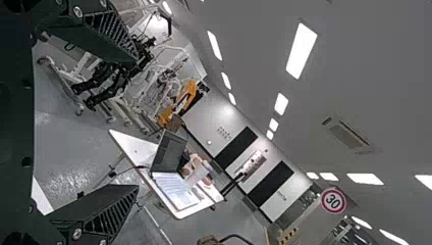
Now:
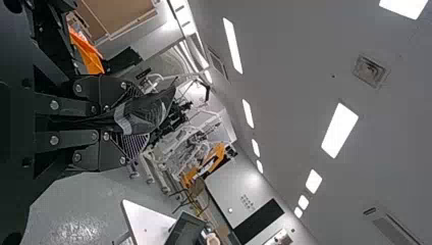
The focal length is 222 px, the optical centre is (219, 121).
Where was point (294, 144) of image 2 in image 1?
[262, 71]
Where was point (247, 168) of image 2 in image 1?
[220, 102]
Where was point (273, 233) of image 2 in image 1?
[249, 155]
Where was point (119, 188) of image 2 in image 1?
[99, 133]
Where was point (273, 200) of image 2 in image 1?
[247, 128]
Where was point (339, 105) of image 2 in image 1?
[300, 25]
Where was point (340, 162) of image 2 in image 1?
[304, 82]
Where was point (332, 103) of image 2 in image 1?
[293, 24]
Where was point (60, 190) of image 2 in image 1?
[41, 139]
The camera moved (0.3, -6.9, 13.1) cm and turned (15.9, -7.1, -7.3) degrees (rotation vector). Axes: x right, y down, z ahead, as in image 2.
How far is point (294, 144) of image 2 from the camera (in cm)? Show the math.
Same point in image 1: (262, 71)
Lens distortion: small
Without the rotation = (262, 71) rotated by (-15.9, 7.1, 7.3) degrees = (293, 140)
Shift in y = 140 - 144 = -4 px, too small to triangulate
Depth: about 455.5 cm
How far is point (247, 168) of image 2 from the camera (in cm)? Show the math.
Same point in image 1: (220, 102)
Lens distortion: small
Without the rotation = (220, 102) rotated by (-15.9, 7.1, 7.3) degrees = (246, 166)
Shift in y = 166 - 168 = -2 px, too small to triangulate
Depth: about 808.3 cm
